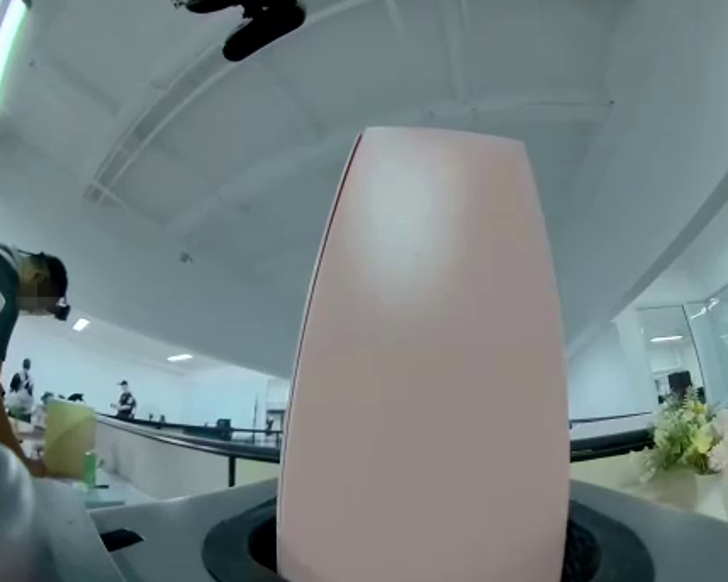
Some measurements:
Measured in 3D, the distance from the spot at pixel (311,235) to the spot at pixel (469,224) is 11.9 feet.
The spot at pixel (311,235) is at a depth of 11.6 feet.
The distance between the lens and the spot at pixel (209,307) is 13.1 feet.
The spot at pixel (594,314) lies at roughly 8.0 feet from the camera.
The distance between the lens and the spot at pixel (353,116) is 7.7 feet.
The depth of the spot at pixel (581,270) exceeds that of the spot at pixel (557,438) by 8.3 feet.
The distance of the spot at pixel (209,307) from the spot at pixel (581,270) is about 17.8 feet.
